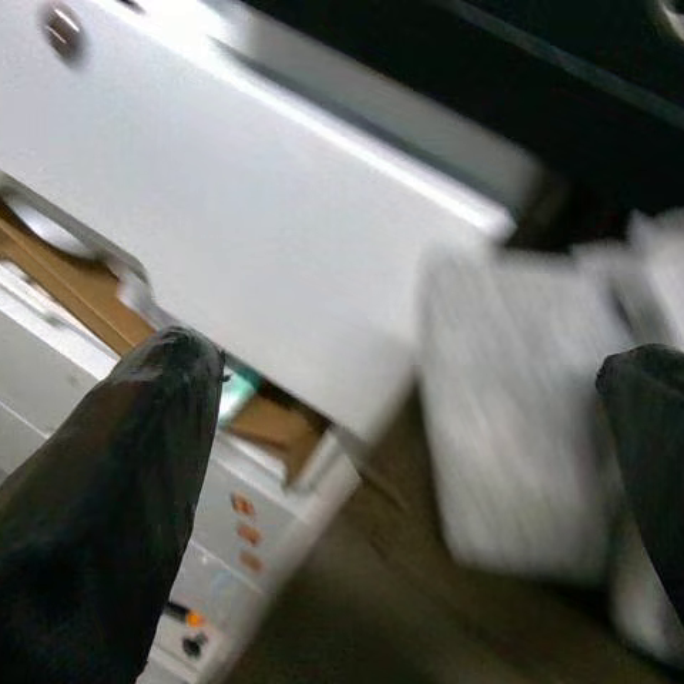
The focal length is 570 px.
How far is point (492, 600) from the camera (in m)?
0.114
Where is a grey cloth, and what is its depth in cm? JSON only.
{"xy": [520, 331], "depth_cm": 12.6}
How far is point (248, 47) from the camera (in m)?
0.237
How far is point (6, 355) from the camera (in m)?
0.495
